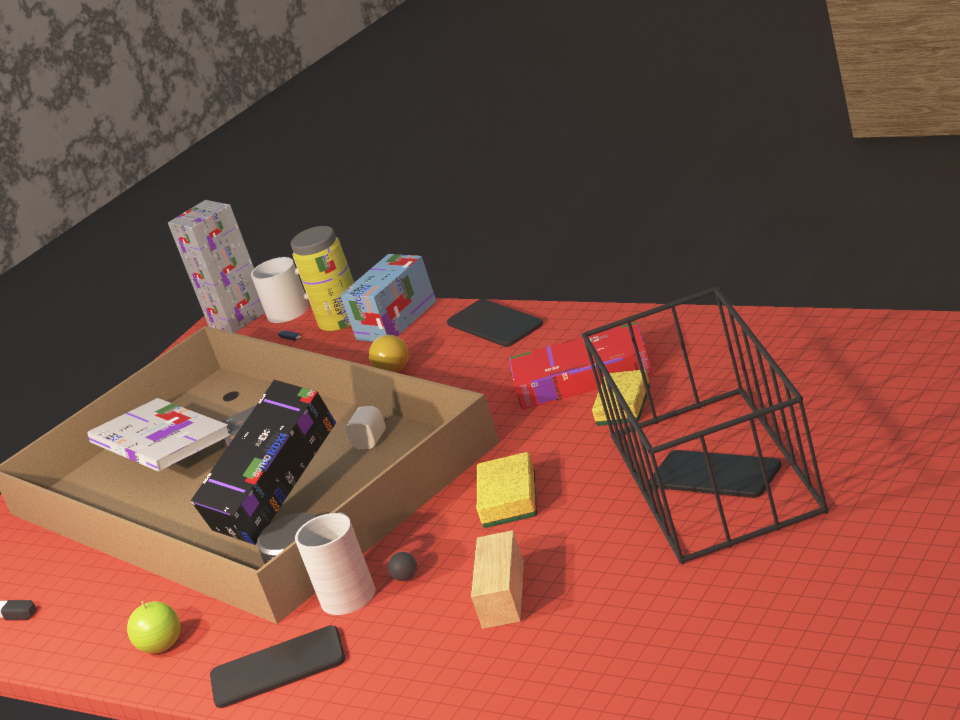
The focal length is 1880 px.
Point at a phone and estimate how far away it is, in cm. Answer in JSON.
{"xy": [276, 666], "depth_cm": 212.9}
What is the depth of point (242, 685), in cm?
211.5
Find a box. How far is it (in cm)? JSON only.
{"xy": [264, 461], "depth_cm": 232.7}
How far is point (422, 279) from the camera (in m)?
2.81
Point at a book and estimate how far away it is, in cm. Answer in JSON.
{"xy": [158, 434], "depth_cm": 258.8}
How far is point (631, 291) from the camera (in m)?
4.06
